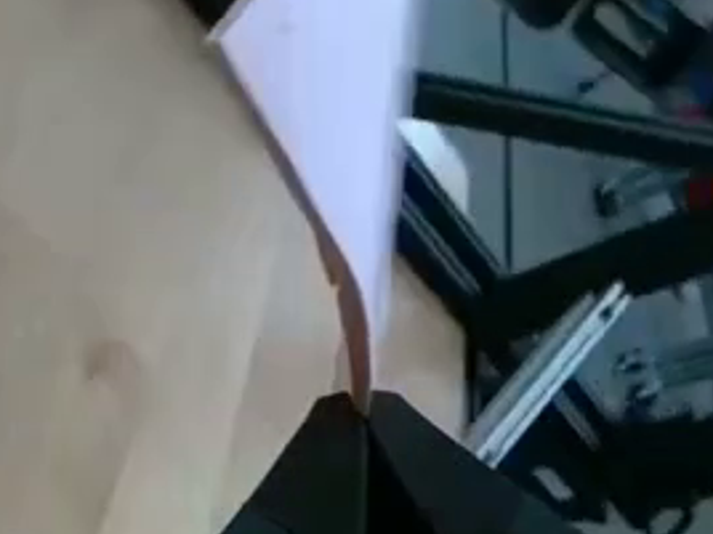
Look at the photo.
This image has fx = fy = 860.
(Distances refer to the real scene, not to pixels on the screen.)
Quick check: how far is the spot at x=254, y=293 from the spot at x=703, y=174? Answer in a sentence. The spot at x=703, y=174 lies at a distance from the spot at x=254, y=293 of about 269 millimeters.
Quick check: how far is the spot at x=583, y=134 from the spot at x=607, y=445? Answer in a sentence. The spot at x=607, y=445 lies at a distance from the spot at x=583, y=134 of about 326 millimeters.
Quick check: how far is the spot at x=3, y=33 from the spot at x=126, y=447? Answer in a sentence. The spot at x=126, y=447 lies at a distance from the spot at x=3, y=33 of about 163 millimeters.
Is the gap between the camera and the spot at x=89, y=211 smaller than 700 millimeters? yep
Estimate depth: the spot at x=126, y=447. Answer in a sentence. In this image, the depth of the spot at x=126, y=447 is roughly 300 millimeters.
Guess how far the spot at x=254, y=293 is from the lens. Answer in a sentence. The distance from the camera to the spot at x=254, y=293 is 398 millimeters.
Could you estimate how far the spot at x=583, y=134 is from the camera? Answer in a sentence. The spot at x=583, y=134 lies at roughly 488 millimeters from the camera.
